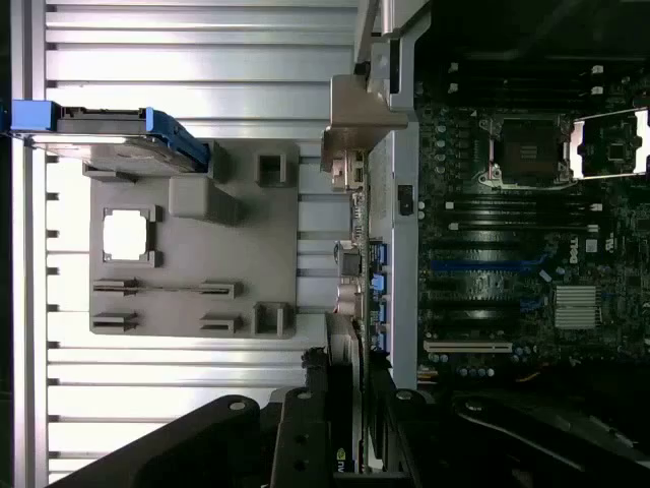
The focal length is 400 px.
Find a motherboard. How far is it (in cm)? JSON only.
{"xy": [533, 203], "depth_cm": 37.9}
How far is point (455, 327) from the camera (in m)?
0.382
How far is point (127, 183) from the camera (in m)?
0.393
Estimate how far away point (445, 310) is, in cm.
38.3
